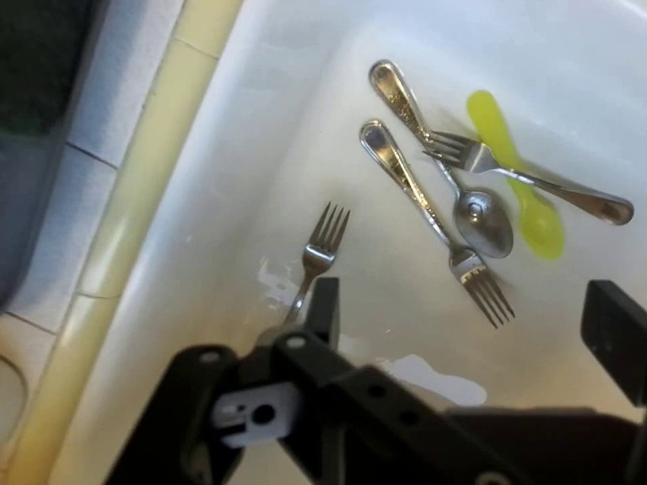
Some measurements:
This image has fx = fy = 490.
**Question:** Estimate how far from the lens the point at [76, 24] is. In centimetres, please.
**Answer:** 20.0 centimetres

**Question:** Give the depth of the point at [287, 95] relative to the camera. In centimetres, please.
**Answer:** 35.3 centimetres

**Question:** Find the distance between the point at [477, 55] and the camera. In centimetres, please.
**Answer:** 37.8 centimetres

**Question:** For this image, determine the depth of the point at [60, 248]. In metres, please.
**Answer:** 0.286 metres

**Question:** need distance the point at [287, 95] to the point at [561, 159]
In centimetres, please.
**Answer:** 22.5 centimetres

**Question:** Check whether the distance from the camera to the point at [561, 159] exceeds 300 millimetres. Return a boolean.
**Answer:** True

